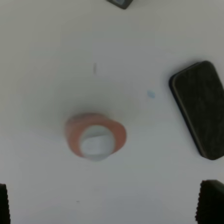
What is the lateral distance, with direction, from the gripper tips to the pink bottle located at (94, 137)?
Left by 3mm.

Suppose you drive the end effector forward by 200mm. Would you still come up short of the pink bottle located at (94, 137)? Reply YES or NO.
NO.

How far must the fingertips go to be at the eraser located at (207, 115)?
About 262mm.

